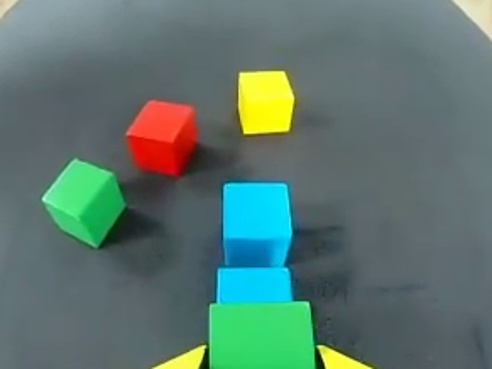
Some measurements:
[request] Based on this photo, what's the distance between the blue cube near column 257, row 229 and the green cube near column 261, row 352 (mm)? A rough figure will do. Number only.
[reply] 71
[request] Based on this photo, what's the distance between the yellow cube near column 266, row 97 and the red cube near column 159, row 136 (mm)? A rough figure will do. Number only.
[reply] 68
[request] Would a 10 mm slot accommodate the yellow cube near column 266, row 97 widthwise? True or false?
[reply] false
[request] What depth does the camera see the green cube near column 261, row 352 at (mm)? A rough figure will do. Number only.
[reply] 93
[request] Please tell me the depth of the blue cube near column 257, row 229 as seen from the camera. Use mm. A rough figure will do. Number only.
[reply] 155
